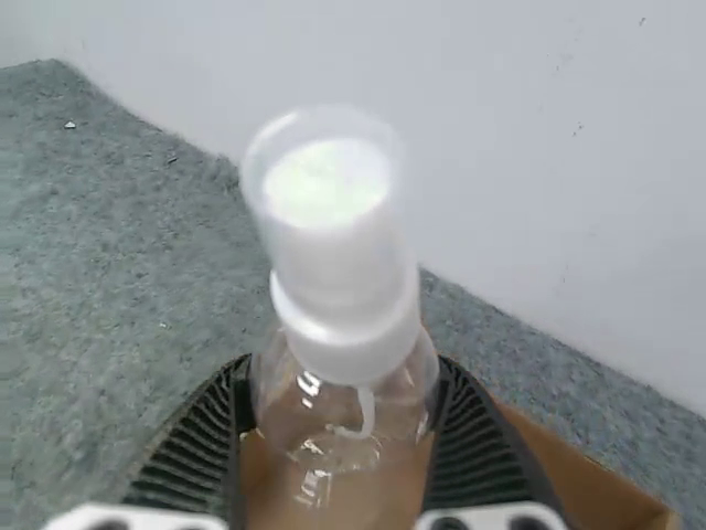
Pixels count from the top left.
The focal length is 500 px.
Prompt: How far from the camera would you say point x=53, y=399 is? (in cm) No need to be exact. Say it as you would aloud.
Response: Twenty-five centimetres.

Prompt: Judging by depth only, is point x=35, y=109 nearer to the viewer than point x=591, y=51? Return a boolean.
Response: False

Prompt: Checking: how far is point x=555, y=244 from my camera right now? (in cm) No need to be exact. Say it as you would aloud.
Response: Twenty-nine centimetres.

